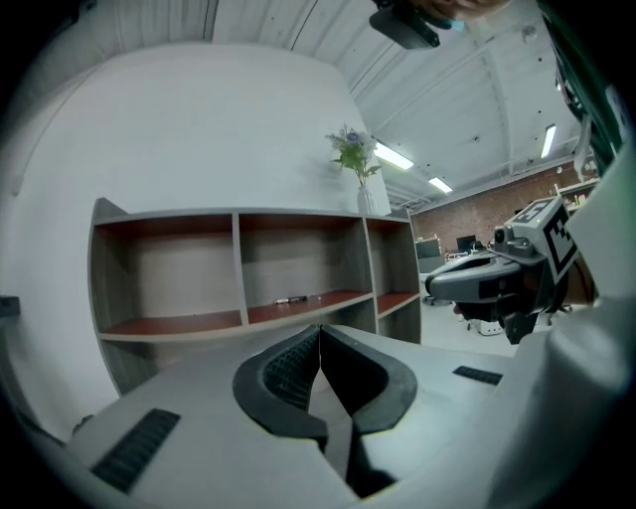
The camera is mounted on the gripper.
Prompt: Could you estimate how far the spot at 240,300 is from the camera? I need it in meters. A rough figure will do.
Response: It's 0.26 meters away.

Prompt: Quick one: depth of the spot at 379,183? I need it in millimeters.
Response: Its depth is about 788 millimeters.

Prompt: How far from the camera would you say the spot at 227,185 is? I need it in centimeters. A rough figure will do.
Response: Estimated at 43 centimeters.

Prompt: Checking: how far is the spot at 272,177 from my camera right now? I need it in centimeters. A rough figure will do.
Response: I'd estimate 50 centimeters.

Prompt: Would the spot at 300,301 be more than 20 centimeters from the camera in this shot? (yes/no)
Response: yes

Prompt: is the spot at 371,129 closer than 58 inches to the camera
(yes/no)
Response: no

